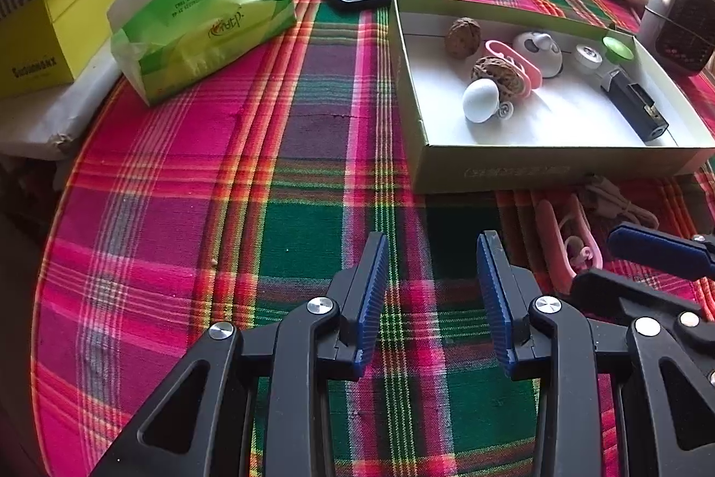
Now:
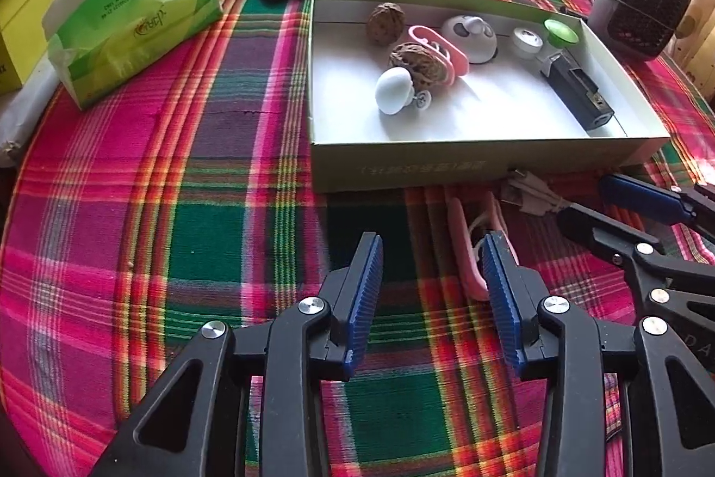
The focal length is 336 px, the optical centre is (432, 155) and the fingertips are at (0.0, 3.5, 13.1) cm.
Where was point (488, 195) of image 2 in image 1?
[572, 198]
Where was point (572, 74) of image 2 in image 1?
[631, 88]
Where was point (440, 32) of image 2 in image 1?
[513, 47]
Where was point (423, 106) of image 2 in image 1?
[505, 116]
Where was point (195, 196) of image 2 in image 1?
[288, 195]
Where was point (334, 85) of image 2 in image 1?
[420, 94]
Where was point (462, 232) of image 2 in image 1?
[554, 231]
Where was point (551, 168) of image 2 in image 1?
[619, 175]
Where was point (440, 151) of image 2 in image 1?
[531, 156]
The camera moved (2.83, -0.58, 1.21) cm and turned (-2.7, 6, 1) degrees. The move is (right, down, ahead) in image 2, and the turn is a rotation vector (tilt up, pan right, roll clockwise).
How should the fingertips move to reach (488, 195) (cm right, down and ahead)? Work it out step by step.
Match in image 1: (572, 198)
Lens distortion: too large to triangulate
Estimated depth ≈ 15.7 cm
Right of the camera = (x - centre x) × depth / focal length = (488 - 432) × 15.7 / 336 = 2.6 cm
Down from the camera = (y - centre y) × depth / focal length = (195 - 155) × 15.7 / 336 = 1.9 cm
From the fingertips = (right, down, depth) - fingertips = (2.6, 1.9, 15.7) - (0.0, 3.5, 13.1) = (2.6, -1.6, 2.6) cm
Would the fingertips close on that exact spot? no
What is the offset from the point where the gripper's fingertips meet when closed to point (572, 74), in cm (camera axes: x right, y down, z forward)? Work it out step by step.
Match in image 1: (631, 88)
Lens distortion: too large to triangulate
Estimated depth ≈ 23.0 cm
Right of the camera ≈ 10.5 cm
Down from the camera ≈ -6.1 cm
From the fingertips = (right, down, depth) - fingertips = (10.5, -6.1, 23.0) - (0.0, 3.5, 13.1) = (10.5, -9.6, 9.9) cm
Would the fingertips close on that exact spot? no
